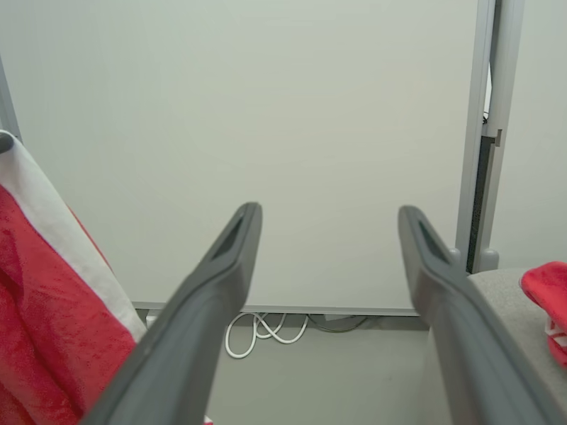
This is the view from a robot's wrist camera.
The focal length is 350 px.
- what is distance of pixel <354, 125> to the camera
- 67.6 centimetres
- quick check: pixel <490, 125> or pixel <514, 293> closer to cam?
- pixel <514, 293>
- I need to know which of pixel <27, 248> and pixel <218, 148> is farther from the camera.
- pixel <218, 148>
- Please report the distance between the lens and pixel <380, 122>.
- 66.4 centimetres
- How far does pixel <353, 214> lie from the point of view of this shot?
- 75.0 centimetres
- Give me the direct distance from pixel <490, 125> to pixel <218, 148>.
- 55.6 centimetres
